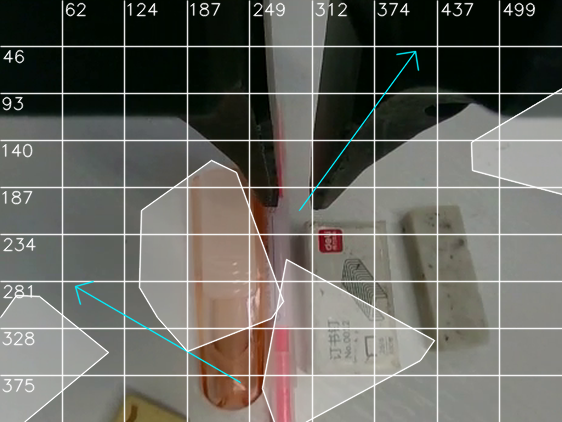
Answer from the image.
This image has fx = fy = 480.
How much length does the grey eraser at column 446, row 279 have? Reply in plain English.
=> Roughly 53 millimetres.
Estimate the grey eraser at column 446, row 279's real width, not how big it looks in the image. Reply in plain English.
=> I'd put it at 23 millimetres.
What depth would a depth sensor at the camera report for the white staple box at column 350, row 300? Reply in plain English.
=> That's 164 millimetres.
